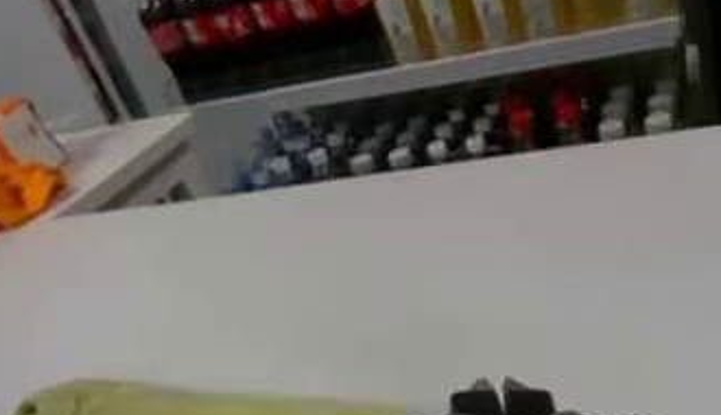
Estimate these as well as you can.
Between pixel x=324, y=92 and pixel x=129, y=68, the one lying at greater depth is pixel x=129, y=68.
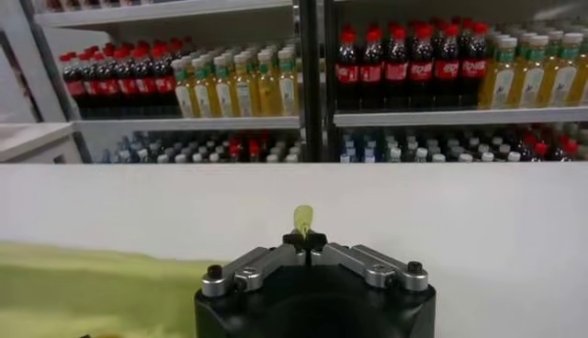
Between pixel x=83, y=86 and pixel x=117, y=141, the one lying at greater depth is pixel x=117, y=141.
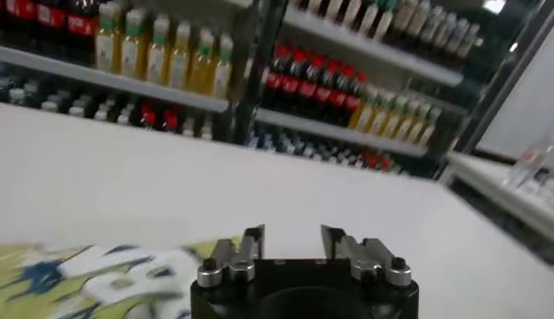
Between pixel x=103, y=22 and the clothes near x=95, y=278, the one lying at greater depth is pixel x=103, y=22.
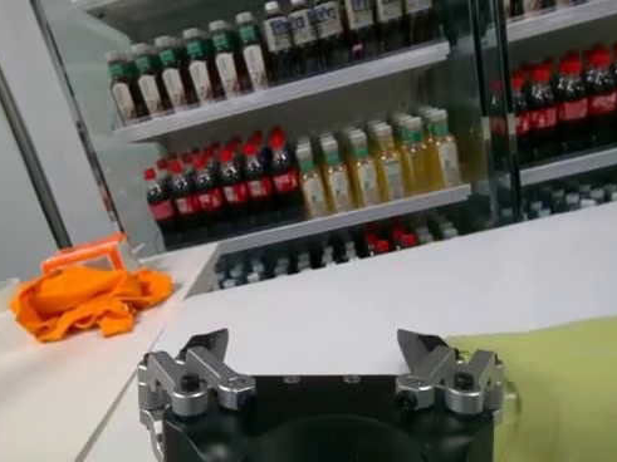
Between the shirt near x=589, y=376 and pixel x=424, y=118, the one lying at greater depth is pixel x=424, y=118.
